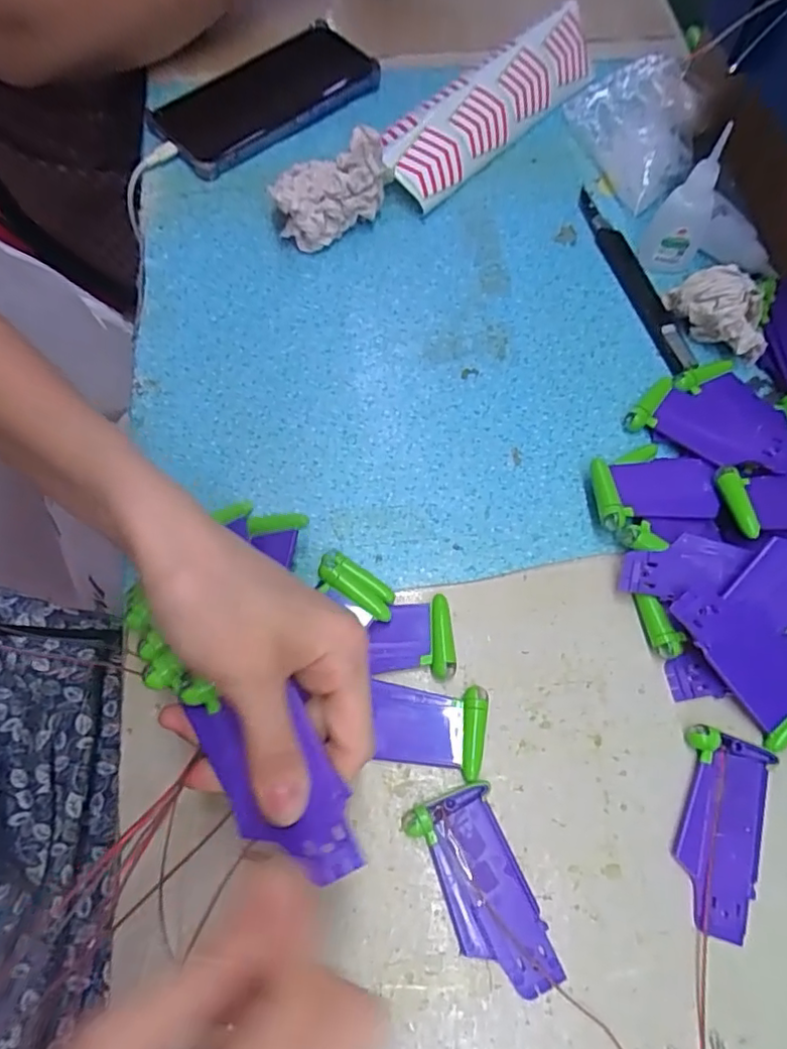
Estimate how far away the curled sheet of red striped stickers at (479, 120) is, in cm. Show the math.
Edges: (395, 181), (581, 27)
Actual span across the view: about 18.0 cm
Apparent span = sqrt((581 - 395)^2 + (181 - 27)^2) = 241 px
Focal length: about 590 px
Depth = focal length * actual span / apparent span = 590 * 18.0 / 241 = 44.1 cm
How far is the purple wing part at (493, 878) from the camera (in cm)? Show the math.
Edges: (440, 797), (527, 999)
Actual span across the view: about 10.0 cm
Apparent span = sqrt((527 - 440)^2 + (999 - 797)^2) = 220 px
Depth = focal length * actual span / apparent span = 590 * 10.0 / 220 = 26.8 cm
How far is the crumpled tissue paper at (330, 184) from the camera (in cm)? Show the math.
Edges: (280, 233), (387, 169)
Actual span across the view: about 8.4 cm
Apparent span = sqrt((387 - 280)^2 + (233 - 169)^2) = 125 px
Depth = focal length * actual span / apparent span = 590 * 8.4 / 125 = 39.6 cm
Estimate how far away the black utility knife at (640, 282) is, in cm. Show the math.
Edges: (581, 187), (686, 369)
Actual span across the view: about 14.0 cm
Apparent span = sqrt((686 - 581)^2 + (369 - 187)^2) = 210 px
Depth = focal length * actual span / apparent span = 590 * 14.0 / 210 = 39.3 cm
